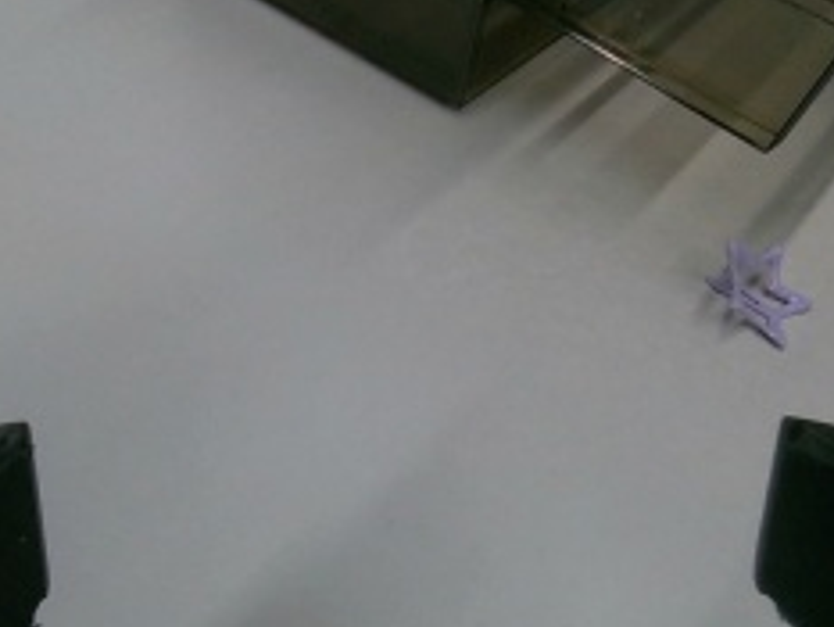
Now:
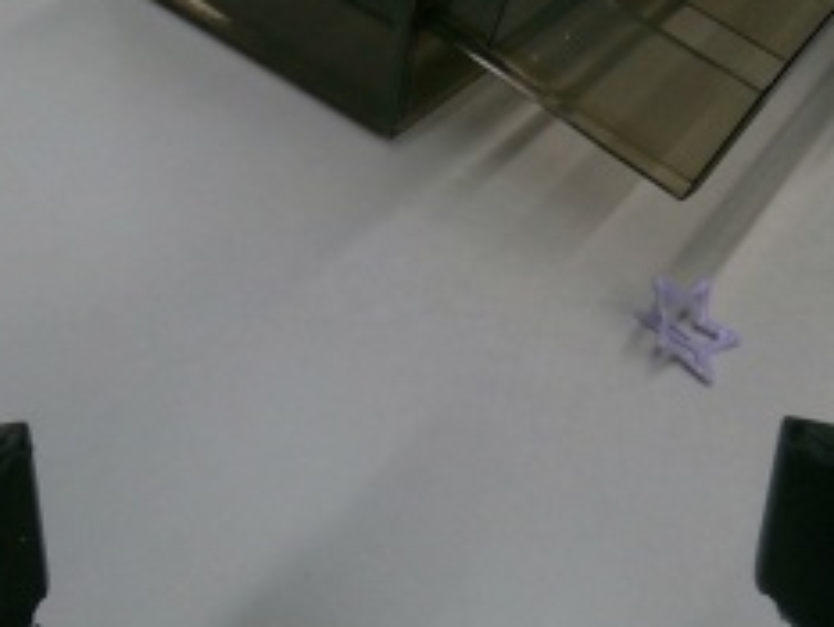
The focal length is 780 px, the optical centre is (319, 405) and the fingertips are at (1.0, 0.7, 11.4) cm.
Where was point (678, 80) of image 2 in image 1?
[755, 30]
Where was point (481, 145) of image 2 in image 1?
[549, 113]
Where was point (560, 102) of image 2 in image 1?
[639, 60]
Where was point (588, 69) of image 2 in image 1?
[668, 28]
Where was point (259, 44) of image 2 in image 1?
[327, 17]
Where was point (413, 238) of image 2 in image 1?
[479, 206]
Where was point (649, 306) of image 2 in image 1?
[720, 270]
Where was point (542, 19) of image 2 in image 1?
out of view
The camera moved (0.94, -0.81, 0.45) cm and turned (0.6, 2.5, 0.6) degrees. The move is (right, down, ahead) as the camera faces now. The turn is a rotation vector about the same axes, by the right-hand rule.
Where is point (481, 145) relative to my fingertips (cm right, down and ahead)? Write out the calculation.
Match in image 1: (549, 113)
Lens distortion: small
Without the rotation = (549, 113) rotated by (-0.6, -2.5, -0.6) degrees = (509, 123)
Shift in x = 509 − 481 = 28 px
Pixels from centre = 509 − 319 = 190 px
Depth = (focal length × move right − pixels from centre × move ahead) ÷ shift = (780 × 0.94 − 190 × 0.45) ÷ 28 = (733.2 − 85.5) ÷ 28 = 647.7 ÷ 28 = 23.1 cm
Right of the camera = (x − centre x) × depth ÷ focal length = (481 − 319) × 23.1 ÷ 780 = 4.8 cm
Down from the camera = (y − centre y) × depth ÷ focal length = (145 − 405) × 23.1 ÷ 780 = -7.7 cm
From the fingertips = (right, down, depth) − fingertips = (4.8, -7.7, 23.1) − (1.0, 0.7, 11.4) = (3.8, -8.4, 11.7) cm
Between the fingers? no
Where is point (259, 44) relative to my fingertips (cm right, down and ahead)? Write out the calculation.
Match in image 1: (327, 17)
Lens distortion: small
Without the rotation = (327, 17) rotated by (-0.6, -2.5, -0.6) degrees = (289, 27)
Shift in x = 289 − 259 = 30 px
Pixels from centre = 289 − 319 = -30 px
Depth = (focal length × move right − pixels from centre × move ahead) ÷ shift = (780 × 0.94 − (-30) × 0.45) ÷ 30 = (733.2 − (-13.5)) ÷ 30 = 746.7 ÷ 30 = 24.9 cm
Right of the camera = (x − centre x) × depth ÷ focal length = (259 − 319) × 24.9 ÷ 780 = -1.9 cm
Down from the camera = (y − centre y) × depth ÷ focal length = (44 − 405) × 24.9 ÷ 780 = -11.5 cm
From the fingertips = (right, down, depth) − fingertips = (-1.9, -11.5, 24.9) − (1.0, 0.7, 11.4) = (-2.9, -12.2, 13.5) cm
Between the fingers? no
